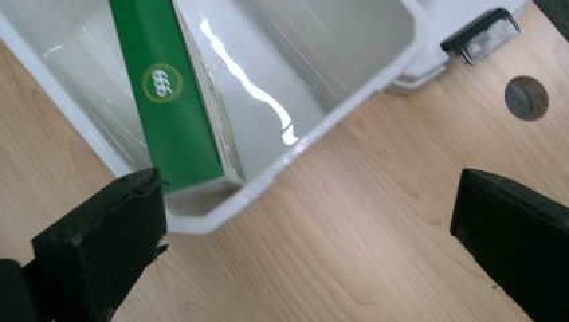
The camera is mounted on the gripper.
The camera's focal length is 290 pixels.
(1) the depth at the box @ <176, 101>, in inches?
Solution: 4.8 in
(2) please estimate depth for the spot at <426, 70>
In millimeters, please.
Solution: 268 mm
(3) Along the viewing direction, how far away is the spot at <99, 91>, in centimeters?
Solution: 26.1 cm
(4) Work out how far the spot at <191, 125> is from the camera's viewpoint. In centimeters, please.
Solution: 12.1 cm
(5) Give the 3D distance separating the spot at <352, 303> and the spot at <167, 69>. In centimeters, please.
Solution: 24.1 cm
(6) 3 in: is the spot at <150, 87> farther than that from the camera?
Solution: yes
